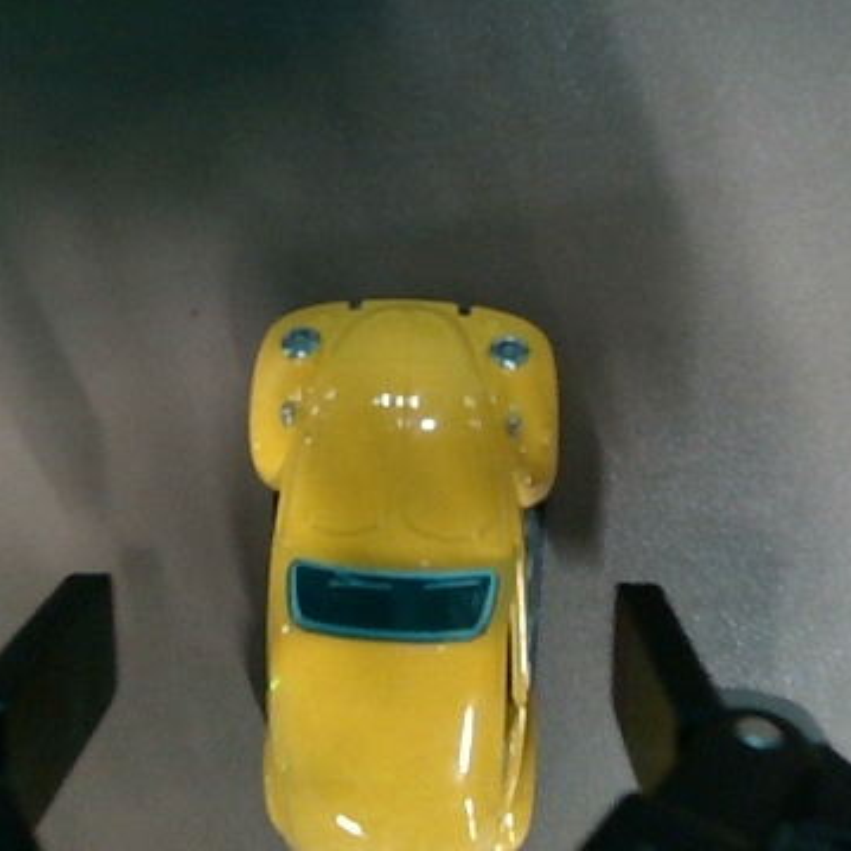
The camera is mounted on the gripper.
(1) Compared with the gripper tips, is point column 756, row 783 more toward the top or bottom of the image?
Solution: bottom
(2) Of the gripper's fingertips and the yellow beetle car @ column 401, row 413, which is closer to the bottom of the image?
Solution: the gripper's fingertips
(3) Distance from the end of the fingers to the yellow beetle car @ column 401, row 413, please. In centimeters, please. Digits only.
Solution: 5.2
